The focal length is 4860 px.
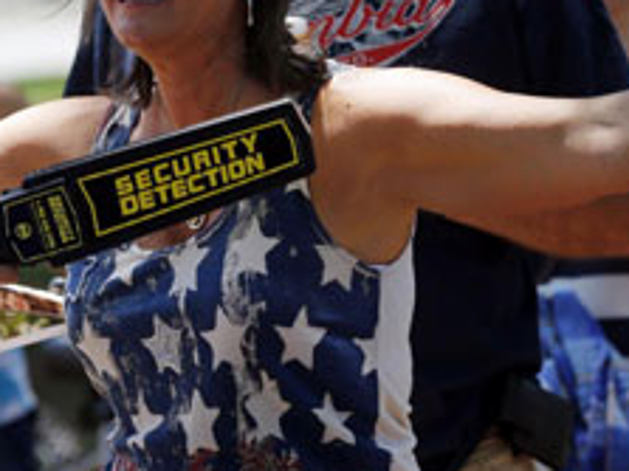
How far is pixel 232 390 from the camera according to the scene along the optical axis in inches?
227

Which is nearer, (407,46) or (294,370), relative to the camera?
(294,370)

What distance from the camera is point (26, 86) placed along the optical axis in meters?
41.0

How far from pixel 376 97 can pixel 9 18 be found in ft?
169

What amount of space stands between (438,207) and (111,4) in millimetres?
529

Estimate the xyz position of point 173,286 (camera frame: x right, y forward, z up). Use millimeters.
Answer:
(-168, 5784, -60)

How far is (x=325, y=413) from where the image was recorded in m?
5.80

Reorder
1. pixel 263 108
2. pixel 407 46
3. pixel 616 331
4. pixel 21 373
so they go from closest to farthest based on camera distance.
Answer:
pixel 263 108, pixel 407 46, pixel 616 331, pixel 21 373

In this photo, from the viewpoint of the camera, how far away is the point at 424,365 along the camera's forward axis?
7054mm

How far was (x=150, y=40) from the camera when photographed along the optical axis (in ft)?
19.8

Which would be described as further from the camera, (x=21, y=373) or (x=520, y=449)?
(x=21, y=373)

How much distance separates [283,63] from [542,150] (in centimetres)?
48

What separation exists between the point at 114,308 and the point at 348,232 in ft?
0.98

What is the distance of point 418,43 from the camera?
281 inches

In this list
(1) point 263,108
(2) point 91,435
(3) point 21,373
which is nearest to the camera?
(1) point 263,108

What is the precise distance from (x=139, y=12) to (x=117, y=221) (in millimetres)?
527

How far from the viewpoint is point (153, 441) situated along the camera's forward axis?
19.4ft

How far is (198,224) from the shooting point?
582 centimetres

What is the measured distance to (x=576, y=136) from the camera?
568 cm

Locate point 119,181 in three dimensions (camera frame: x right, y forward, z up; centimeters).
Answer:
(-22, 554, 6)

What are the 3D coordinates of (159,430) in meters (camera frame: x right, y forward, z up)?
(-0.19, 5.88, -0.24)

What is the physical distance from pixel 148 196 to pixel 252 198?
0.24 metres

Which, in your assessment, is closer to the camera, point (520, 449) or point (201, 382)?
point (201, 382)
